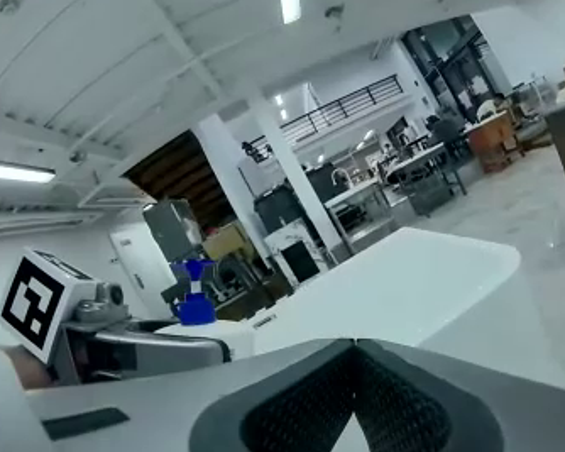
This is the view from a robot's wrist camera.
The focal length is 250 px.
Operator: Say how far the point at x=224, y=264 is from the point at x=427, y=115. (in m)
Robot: 4.843m.
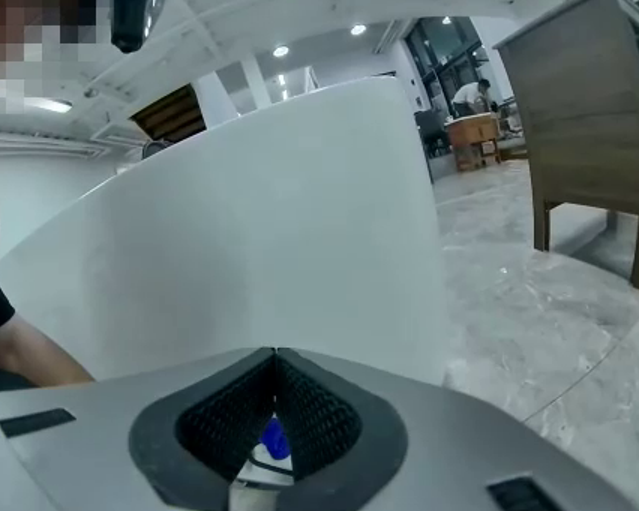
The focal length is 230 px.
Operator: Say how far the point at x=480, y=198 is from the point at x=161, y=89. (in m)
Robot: 4.389m.
